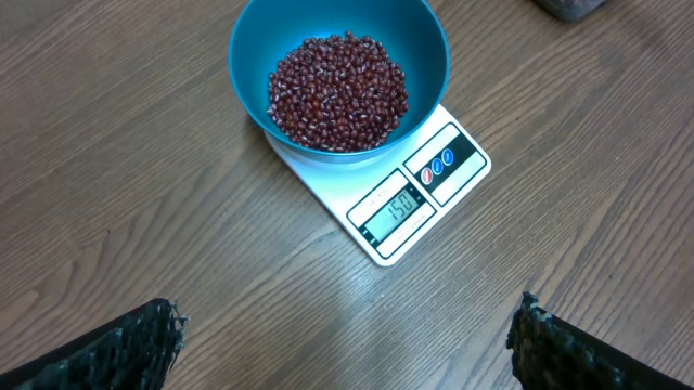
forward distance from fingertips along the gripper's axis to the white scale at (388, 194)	8.7 inches
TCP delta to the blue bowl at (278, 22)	left: 2.4 inches, up: 2.9 inches, forward: 10.5 inches
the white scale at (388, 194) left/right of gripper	right
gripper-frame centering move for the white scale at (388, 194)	right: 1.5 inches, down: 2.7 inches
